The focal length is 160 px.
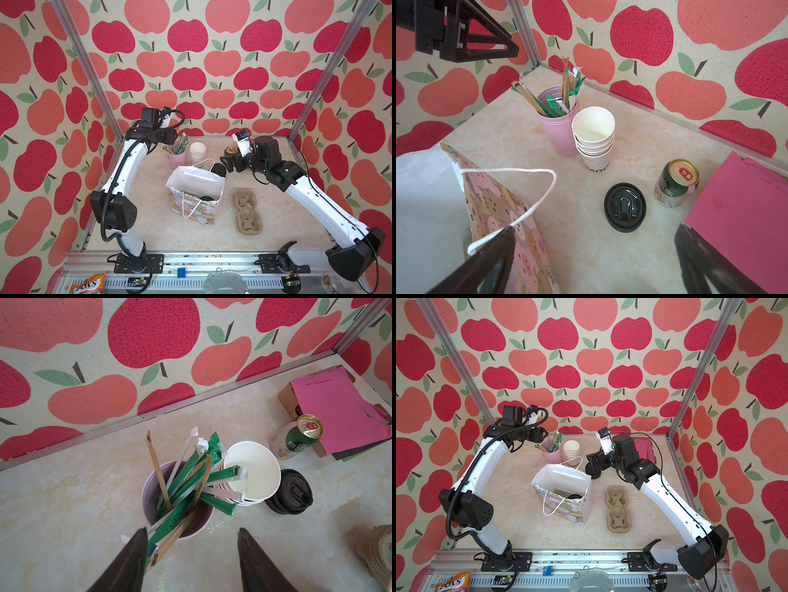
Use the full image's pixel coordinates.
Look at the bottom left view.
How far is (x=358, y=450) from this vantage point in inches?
15.46

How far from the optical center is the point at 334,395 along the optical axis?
470 mm

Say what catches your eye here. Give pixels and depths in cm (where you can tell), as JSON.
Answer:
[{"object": "straw cup", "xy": [202, 517]}, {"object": "coffee", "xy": [289, 491], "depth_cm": 35.1}]

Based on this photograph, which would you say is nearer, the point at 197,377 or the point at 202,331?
the point at 202,331

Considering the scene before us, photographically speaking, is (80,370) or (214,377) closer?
(80,370)

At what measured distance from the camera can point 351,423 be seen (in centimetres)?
43.2

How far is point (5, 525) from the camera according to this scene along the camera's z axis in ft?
1.10

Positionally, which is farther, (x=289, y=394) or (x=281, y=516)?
(x=289, y=394)

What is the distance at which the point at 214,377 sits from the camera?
1.618 ft

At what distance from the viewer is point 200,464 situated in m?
0.21

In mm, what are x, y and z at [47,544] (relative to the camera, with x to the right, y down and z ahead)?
(-302, 189, 330)

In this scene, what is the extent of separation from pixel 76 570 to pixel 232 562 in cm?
30.7

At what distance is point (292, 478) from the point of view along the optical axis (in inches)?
14.14

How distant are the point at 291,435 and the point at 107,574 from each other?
391 mm

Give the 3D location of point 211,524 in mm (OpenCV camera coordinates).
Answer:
(33, 165, 371)

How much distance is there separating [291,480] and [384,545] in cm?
18.0

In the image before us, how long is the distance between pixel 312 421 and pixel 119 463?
1.466 ft

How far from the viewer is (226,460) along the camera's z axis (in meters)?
0.26
